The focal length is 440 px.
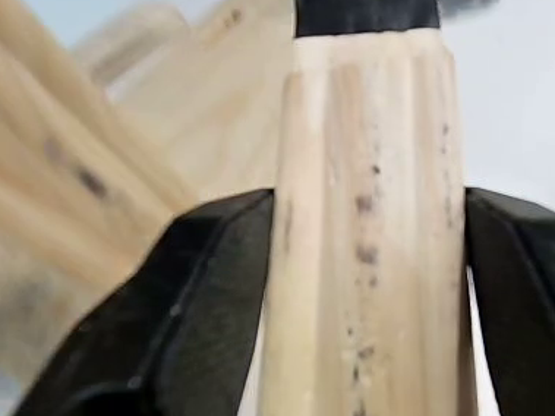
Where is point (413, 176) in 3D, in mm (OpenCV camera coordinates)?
(29, -7, 91)

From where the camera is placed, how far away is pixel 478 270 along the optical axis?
3.28 inches

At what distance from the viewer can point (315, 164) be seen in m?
0.10

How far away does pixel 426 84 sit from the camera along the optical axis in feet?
0.32

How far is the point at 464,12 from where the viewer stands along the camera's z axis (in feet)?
0.81

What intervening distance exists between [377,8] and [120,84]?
204 millimetres

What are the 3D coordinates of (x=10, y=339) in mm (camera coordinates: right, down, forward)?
(-93, 46, 179)

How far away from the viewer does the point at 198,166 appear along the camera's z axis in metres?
0.20

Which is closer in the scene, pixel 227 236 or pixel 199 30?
pixel 227 236

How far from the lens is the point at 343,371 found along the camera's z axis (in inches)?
3.20

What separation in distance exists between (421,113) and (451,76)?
14mm

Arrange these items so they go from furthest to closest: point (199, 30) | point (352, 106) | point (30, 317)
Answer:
point (199, 30) → point (30, 317) → point (352, 106)

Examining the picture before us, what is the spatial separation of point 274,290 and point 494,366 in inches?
1.71

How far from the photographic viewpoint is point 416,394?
77 mm

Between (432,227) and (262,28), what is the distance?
0.21m

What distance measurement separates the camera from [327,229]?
0.298 feet

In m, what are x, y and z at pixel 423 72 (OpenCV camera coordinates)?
(0.034, -0.032, 0.099)

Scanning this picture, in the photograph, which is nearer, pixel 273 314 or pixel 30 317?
pixel 273 314

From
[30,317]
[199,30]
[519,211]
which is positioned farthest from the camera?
[199,30]

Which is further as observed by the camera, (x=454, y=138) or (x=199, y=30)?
(x=199, y=30)

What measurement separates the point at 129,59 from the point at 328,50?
0.22m

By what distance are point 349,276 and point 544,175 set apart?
119 millimetres

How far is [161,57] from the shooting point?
282 millimetres
